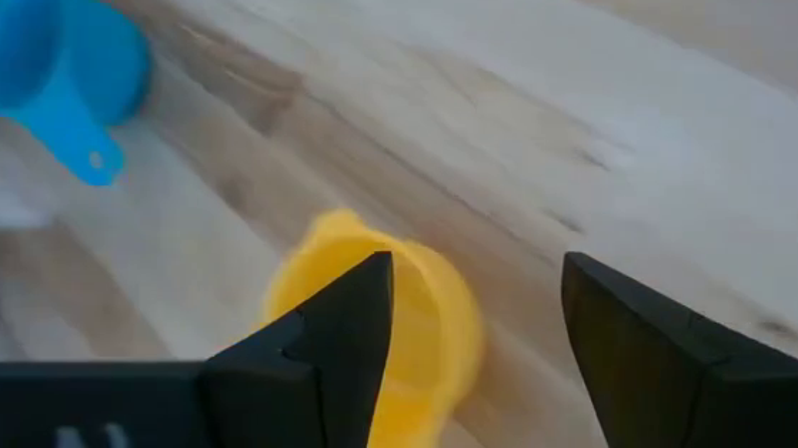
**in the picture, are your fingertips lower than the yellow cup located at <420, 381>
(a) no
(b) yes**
(a) no

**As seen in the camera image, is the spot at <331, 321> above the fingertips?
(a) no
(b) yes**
(a) no

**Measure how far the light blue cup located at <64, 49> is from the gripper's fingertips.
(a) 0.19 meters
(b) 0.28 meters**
(b) 0.28 meters

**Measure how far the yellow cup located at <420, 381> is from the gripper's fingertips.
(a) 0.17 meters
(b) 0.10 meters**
(b) 0.10 meters

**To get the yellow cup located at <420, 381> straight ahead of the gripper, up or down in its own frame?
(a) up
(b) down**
(b) down

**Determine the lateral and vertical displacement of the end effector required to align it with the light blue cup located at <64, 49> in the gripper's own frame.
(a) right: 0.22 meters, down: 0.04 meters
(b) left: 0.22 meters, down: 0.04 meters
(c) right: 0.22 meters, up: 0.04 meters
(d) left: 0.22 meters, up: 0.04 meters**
(d) left: 0.22 meters, up: 0.04 meters

